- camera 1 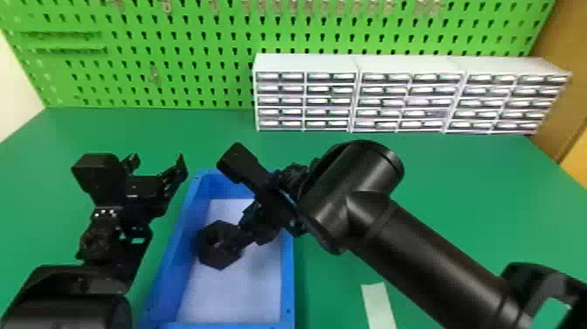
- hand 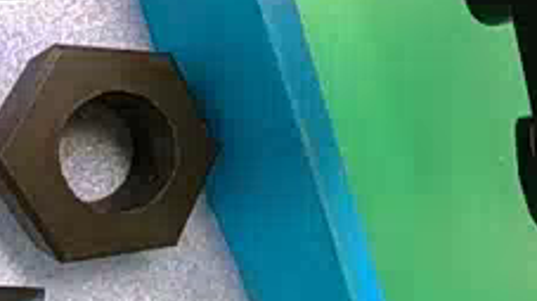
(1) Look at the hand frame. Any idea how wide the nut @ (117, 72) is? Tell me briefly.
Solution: Looks like 9.4 centimeters.
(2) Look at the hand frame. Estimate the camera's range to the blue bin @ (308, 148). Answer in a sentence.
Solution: I'd say 21.7 centimeters.
